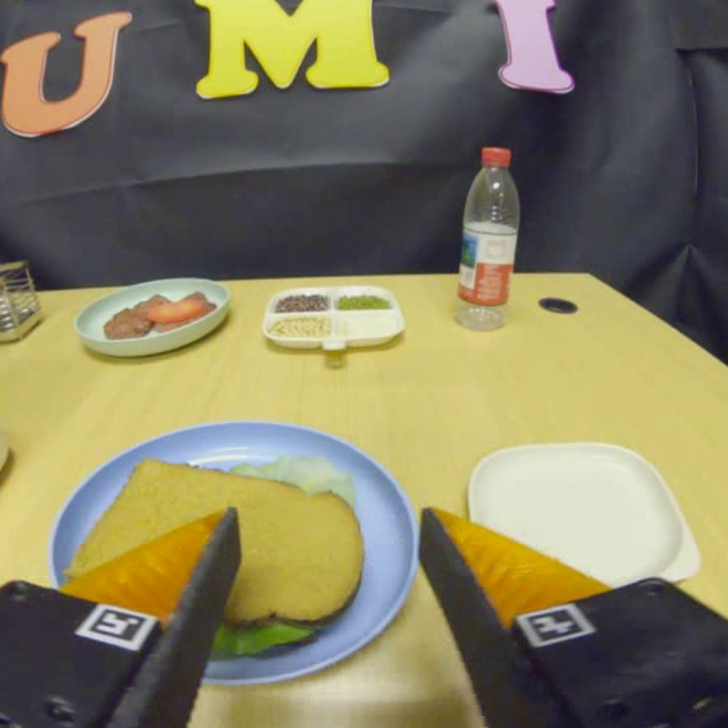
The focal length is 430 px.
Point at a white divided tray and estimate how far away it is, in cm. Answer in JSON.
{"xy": [352, 327], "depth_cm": 48.9}
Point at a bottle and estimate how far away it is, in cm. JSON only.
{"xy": [489, 208], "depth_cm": 43.7}
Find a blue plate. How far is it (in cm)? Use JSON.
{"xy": [220, 443], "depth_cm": 28.7}
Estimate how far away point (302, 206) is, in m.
0.758
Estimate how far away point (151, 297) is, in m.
0.587
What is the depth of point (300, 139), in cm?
70.8
